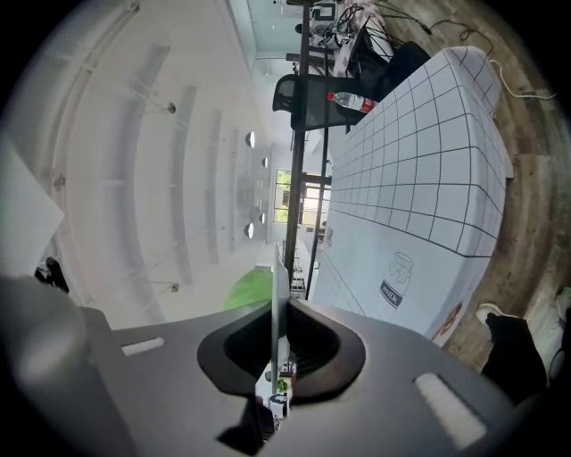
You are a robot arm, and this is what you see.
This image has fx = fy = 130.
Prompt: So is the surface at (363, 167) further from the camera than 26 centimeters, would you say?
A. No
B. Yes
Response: B

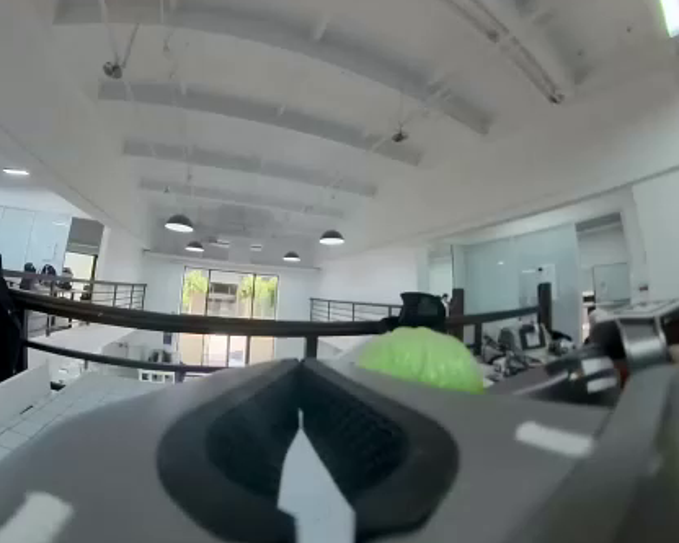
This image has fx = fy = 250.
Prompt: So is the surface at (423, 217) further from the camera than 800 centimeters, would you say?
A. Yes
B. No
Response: B

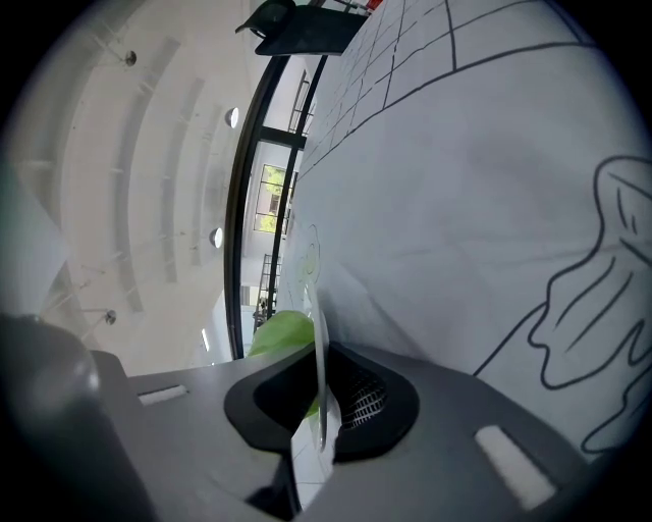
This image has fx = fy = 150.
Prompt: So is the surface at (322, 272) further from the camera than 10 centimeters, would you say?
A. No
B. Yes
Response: B

